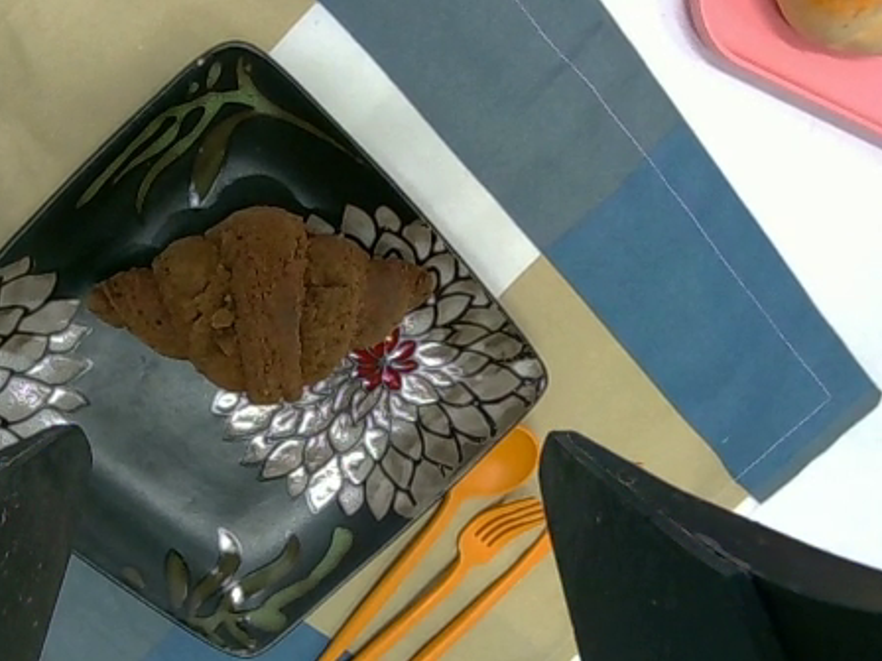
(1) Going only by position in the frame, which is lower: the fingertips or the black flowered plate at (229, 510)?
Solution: the black flowered plate at (229, 510)
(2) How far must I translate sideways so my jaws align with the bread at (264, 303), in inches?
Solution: left: 0.9 in
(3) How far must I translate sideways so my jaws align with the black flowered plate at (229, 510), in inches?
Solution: left: 1.7 in
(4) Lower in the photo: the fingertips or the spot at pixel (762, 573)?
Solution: the spot at pixel (762, 573)
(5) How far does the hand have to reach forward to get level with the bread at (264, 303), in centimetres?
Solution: about 9.9 cm
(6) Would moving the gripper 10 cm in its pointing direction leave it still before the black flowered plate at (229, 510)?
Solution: nope
